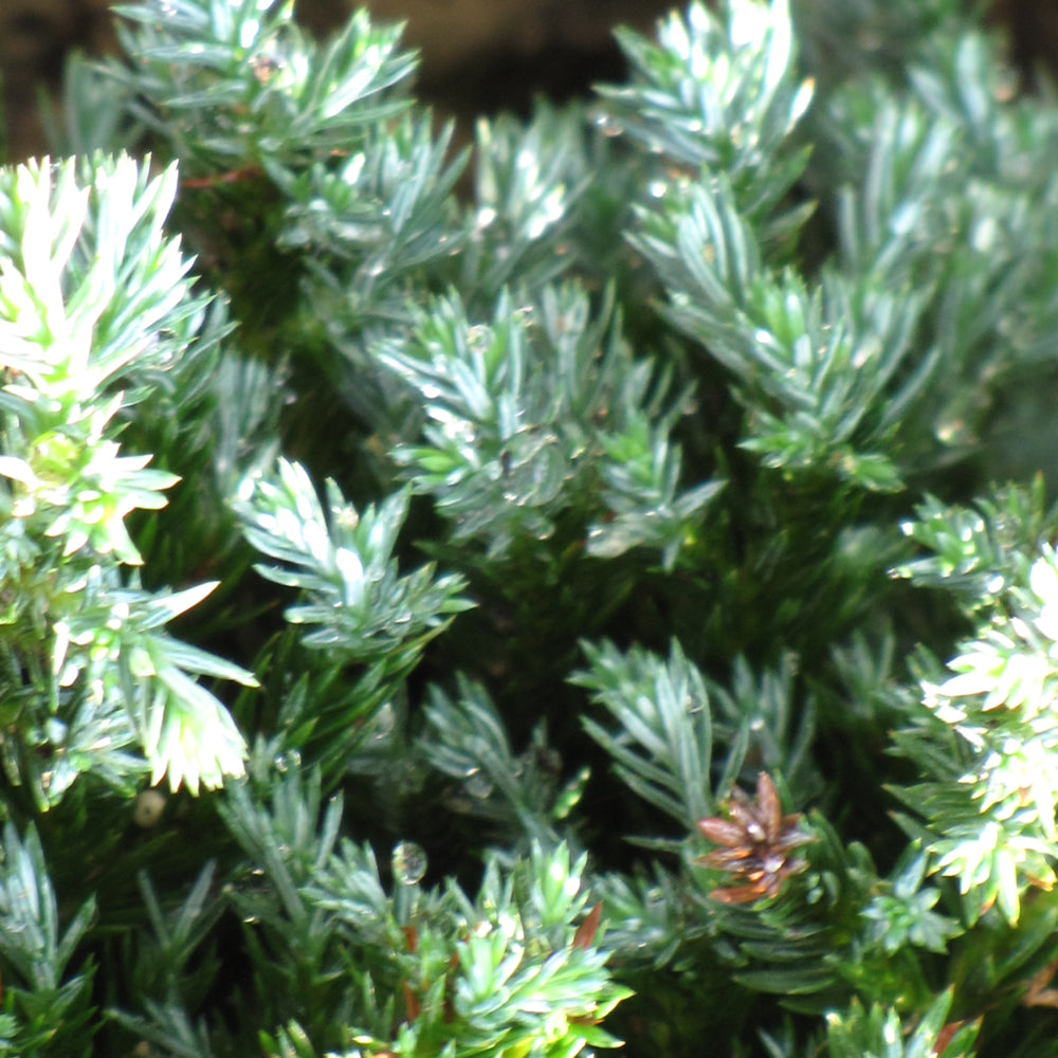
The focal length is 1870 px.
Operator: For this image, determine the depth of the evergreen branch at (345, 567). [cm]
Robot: 15.6cm
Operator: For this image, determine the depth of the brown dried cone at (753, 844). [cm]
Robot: 15.6cm
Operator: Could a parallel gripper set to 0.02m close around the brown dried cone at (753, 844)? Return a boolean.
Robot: true
